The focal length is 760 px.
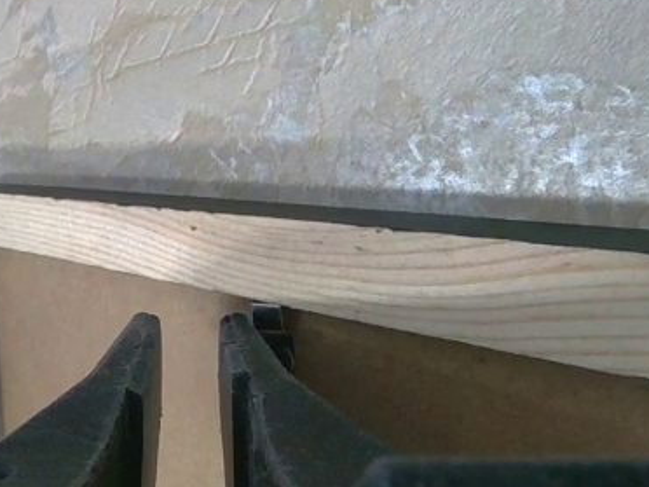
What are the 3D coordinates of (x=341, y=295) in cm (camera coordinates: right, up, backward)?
(0.2, -0.8, -12.2)

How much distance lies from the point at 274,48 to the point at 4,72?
0.374ft

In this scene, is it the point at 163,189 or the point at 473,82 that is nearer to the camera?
the point at 473,82

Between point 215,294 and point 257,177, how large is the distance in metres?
0.026

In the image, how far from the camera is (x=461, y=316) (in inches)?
4.28

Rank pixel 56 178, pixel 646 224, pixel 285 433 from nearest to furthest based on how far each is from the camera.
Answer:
pixel 285 433 → pixel 646 224 → pixel 56 178

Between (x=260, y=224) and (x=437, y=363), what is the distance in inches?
1.45

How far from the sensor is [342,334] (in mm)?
135

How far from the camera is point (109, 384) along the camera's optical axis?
0.101 metres

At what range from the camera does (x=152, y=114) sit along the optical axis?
0.178 metres

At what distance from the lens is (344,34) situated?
5.51 inches

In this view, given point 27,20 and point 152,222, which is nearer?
point 152,222

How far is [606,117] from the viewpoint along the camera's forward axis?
11.4cm

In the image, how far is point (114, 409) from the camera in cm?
9.2

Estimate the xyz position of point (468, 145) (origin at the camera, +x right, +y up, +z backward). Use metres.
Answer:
(0.022, 0.016, -0.128)

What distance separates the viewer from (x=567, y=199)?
0.119 m

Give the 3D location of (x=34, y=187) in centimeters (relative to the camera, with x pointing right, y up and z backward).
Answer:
(-8.4, 1.6, -21.0)

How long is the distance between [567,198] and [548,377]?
2.7 cm

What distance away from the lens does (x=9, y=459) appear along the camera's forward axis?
7.4cm

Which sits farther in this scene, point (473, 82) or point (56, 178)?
point (56, 178)

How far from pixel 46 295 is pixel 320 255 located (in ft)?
0.350

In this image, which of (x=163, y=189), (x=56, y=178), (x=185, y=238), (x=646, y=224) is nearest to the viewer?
(x=646, y=224)

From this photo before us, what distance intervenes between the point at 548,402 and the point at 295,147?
67 mm
